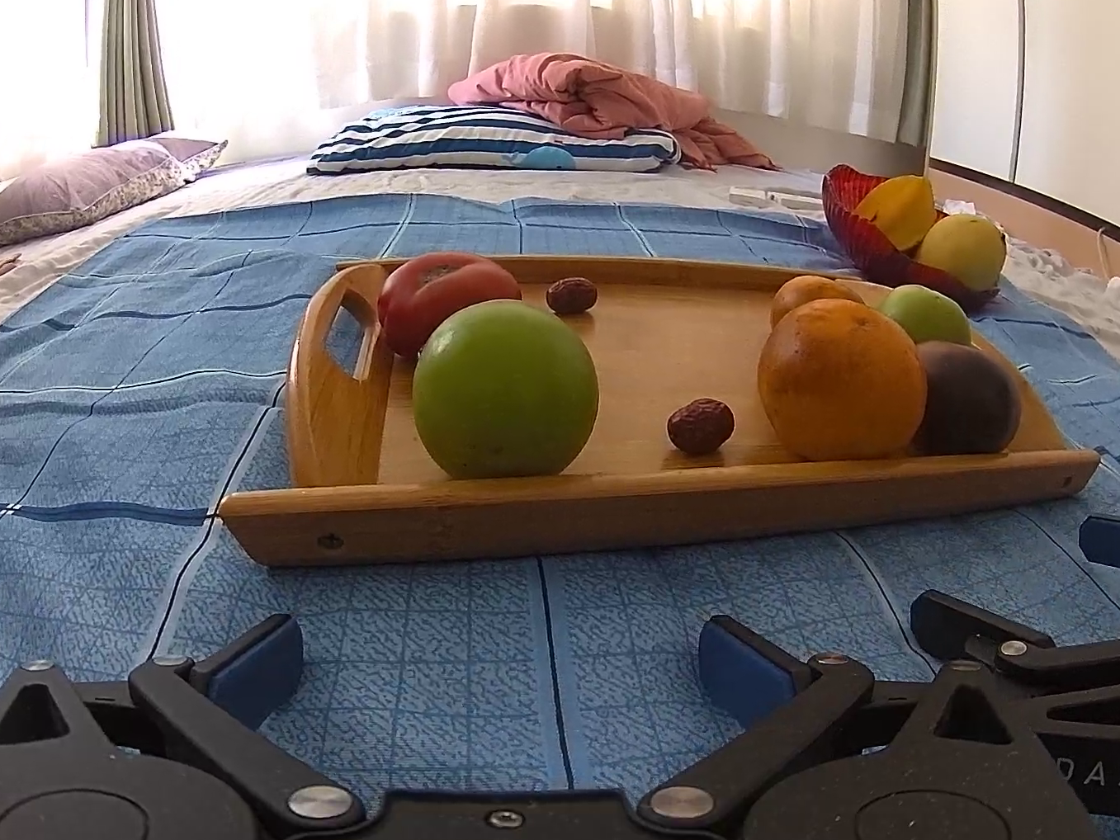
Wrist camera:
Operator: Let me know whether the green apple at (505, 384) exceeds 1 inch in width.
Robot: yep
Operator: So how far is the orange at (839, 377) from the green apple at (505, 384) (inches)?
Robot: around 4.5 inches
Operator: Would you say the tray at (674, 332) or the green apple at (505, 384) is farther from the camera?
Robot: the tray
